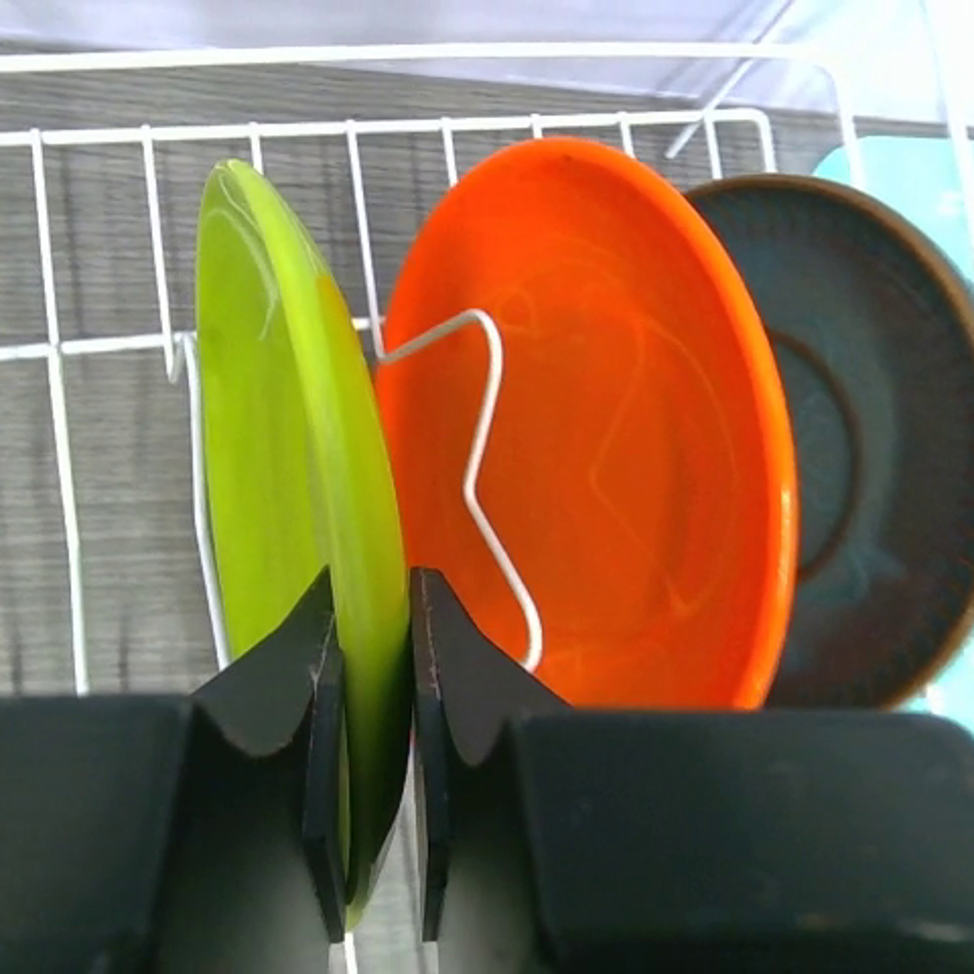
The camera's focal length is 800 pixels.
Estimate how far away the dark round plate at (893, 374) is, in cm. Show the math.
Real span ≈ 10.7 cm
Edge pixels: (833, 183), (912, 692)
Span in the image = √((912 − 833)² + (692 − 183)²) = 515 px
Depth = focal length × real span ÷ span in the image = 800 × 10.7 ÷ 515 = 16.6 cm
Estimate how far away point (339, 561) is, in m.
0.104
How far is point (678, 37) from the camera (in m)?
0.247
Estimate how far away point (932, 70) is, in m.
0.268
